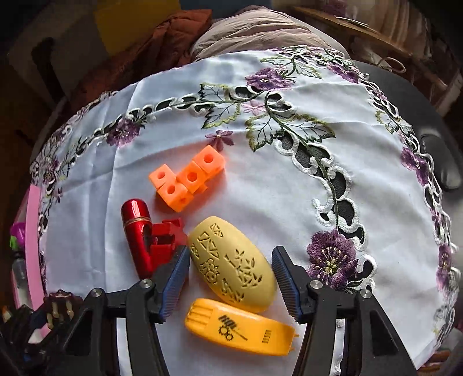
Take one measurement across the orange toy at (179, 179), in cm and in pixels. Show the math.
True size ≈ 5.9 cm
Endpoints: (160, 196), (215, 150)
Apparent size = √((215 - 160)² + (196 - 150)²) = 72 px
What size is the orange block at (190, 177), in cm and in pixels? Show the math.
True size ≈ 1.9 cm
Endpoints: (184, 185), (200, 168)
Apparent size = √((200 - 184)² + (185 - 168)²) = 23 px
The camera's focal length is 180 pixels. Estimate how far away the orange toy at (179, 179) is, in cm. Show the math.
Depth = focal length × true size / apparent size = 180 × 5.9 / 72 = 14.8 cm
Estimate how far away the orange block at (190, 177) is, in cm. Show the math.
Depth = focal length × true size / apparent size = 180 × 1.9 / 23 = 14.9 cm
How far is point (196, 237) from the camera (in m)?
0.116
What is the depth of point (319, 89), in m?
0.179
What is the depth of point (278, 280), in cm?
10.0
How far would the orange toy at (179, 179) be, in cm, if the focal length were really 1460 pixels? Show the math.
Depth = focal length × true size / apparent size = 1460 × 5.9 / 72 = 119.6 cm
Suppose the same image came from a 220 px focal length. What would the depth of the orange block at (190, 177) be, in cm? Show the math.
Depth = focal length × true size / apparent size = 220 × 1.9 / 23 = 18.2 cm
